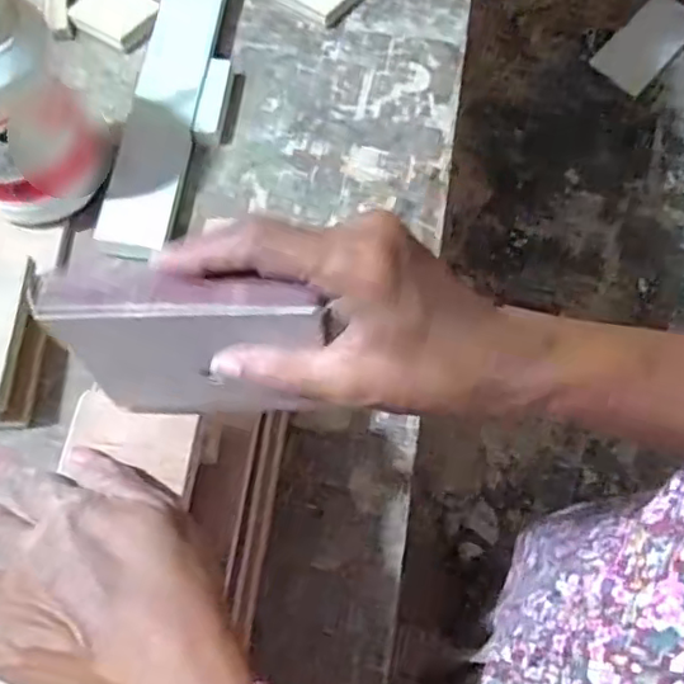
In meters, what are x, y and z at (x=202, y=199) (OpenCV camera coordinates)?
(-0.113, -0.114, 0.584)

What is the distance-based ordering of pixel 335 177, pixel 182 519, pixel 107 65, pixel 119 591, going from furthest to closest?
pixel 107 65
pixel 335 177
pixel 182 519
pixel 119 591

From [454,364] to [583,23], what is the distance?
2246mm

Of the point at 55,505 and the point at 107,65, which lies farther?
the point at 107,65

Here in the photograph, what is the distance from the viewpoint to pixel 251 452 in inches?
14.22

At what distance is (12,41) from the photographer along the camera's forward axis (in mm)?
443

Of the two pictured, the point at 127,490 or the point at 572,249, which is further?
the point at 572,249

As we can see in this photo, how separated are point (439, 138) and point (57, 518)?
45.5 centimetres

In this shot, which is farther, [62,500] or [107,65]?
[107,65]

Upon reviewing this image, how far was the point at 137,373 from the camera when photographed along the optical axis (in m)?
0.29

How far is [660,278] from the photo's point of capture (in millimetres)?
1662

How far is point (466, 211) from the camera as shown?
1808 mm

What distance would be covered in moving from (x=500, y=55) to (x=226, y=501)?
206.7cm

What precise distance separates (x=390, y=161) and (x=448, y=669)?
498 mm

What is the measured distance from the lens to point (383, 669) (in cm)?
41.4

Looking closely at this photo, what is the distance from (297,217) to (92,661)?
394 millimetres

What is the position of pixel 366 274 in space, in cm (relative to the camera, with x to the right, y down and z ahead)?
(0.8, -2.2, 23.6)

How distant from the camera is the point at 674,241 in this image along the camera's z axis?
1686 mm

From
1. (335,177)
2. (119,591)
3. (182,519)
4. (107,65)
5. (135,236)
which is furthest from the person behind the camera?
(107,65)

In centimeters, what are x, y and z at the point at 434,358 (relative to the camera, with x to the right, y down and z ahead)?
(3.2, 0.6, 24.7)

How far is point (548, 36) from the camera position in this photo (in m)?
2.15

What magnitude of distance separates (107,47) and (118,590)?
55.0 cm

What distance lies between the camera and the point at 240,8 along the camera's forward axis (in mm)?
681
